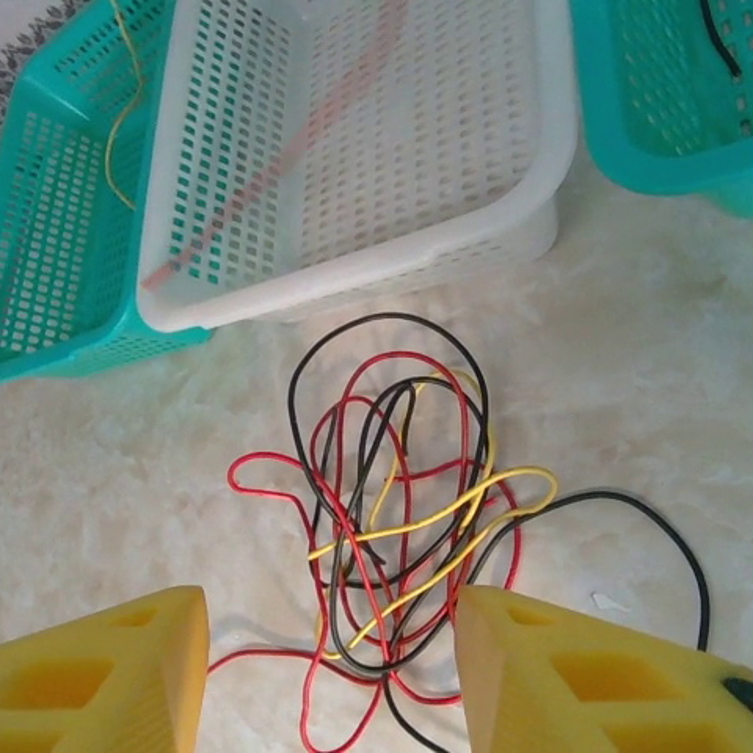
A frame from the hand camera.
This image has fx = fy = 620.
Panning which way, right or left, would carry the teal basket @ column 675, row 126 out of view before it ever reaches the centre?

left

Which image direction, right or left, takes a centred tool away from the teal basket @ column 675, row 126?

left

